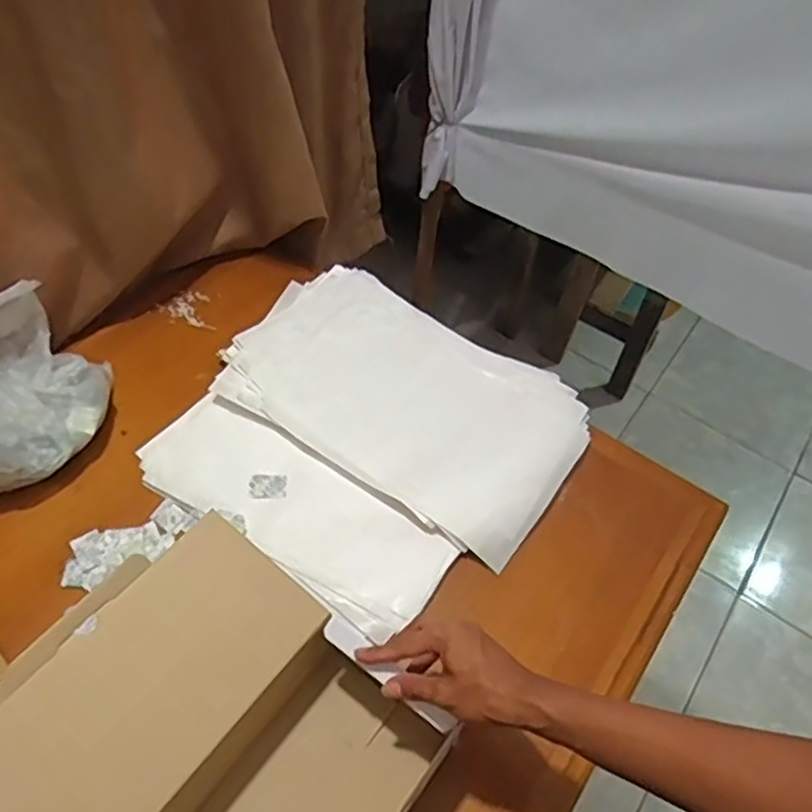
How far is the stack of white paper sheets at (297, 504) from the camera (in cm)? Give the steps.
Endpoints: (171, 425), (427, 602)
Actual span ≈ 34.6 cm
Span in pixels = sqrt((427 - 171)^2 + (602 - 425)^2) = 311 px
Focal length ≈ 710 px
Depth = focal length * actual span / span in pixels = 710 * 34.6 / 311 = 79.0 cm
